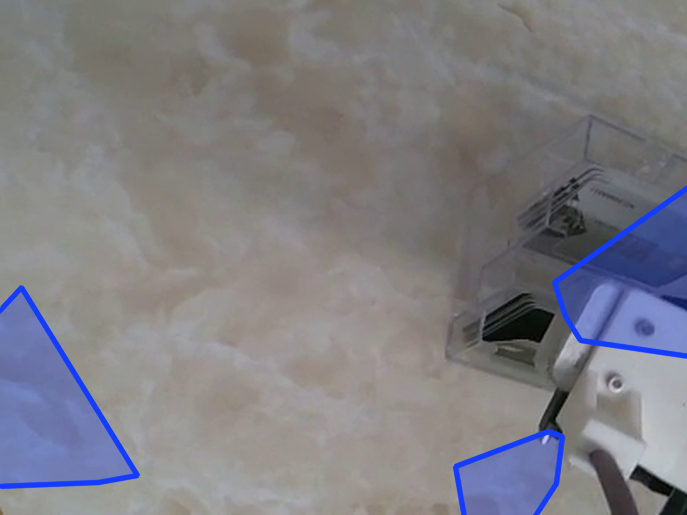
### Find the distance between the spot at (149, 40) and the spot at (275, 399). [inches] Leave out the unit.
7.4

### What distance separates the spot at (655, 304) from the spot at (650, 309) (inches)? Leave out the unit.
0.1

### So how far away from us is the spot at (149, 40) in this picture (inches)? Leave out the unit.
13.4

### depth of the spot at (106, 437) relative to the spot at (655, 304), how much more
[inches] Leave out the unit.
2.8

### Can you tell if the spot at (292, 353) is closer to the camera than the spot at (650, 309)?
No.

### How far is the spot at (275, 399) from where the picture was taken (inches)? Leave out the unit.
12.5

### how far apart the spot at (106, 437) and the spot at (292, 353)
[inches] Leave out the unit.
3.7

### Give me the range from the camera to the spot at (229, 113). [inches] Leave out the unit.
13.6

